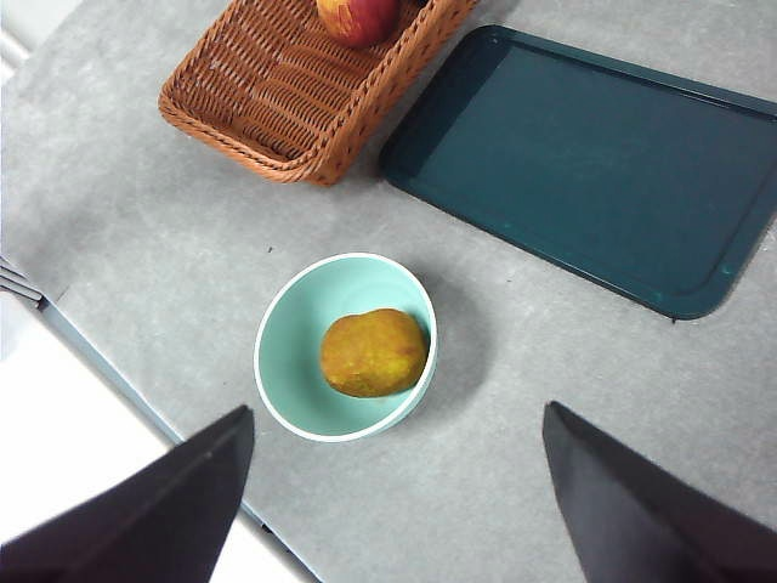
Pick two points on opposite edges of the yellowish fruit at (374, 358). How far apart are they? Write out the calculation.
Actual size ≈ 5.5 cm
Opposite edges: (365, 312), (383, 397)
Size in pixels = √((383 − 365)² + (397 − 312)²) = 87 px
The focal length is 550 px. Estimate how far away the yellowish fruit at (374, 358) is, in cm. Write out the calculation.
Distance from the camera = focal length × actual size / size in pixels = 550 × 5.5 / 87 = 34.8 cm
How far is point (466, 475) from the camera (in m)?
0.337
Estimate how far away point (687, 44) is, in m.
0.404
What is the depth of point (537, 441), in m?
0.333
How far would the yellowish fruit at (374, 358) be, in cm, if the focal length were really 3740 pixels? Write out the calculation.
Distance from the camera = focal length × actual size / size in pixels = 3740 × 5.5 / 87 = 236.4 cm
